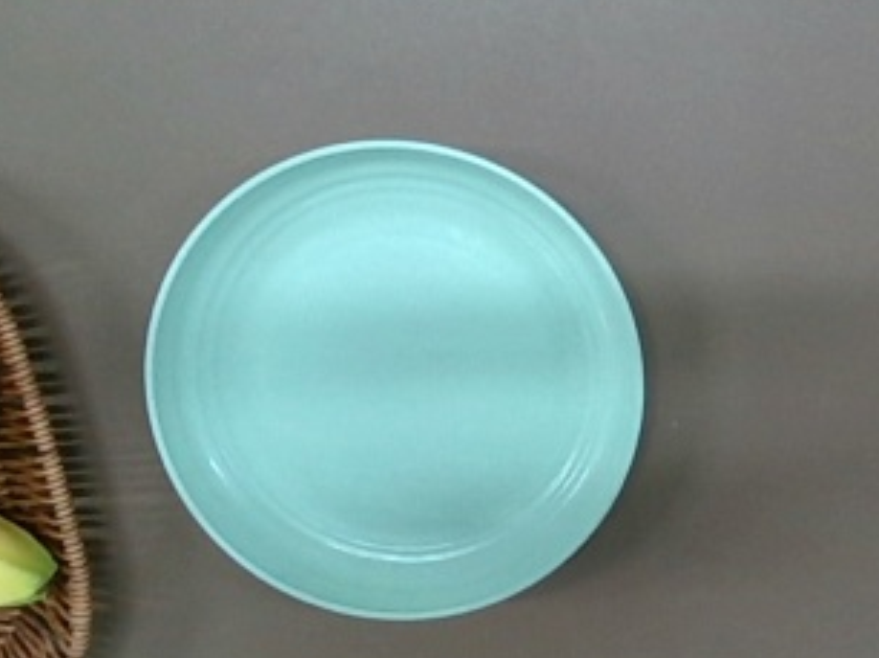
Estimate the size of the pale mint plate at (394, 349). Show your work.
Physical size ≈ 19.7 cm
Opposite edges: (147, 380), (642, 380)
Apparent size = 642 − 147 = 495 px
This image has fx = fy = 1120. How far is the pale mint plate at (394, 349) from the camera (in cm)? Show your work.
Distance from the camera = focal length × physical size ÷ apparent size = 1120 × 19.7 ÷ 495 = 44.6 cm
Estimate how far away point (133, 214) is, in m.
0.453
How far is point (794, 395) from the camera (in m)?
0.471
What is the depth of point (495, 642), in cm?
49.5
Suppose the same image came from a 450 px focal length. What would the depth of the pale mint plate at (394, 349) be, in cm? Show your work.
Distance from the camera = focal length × physical size ÷ apparent size = 450 × 19.7 ÷ 495 = 17.9 cm
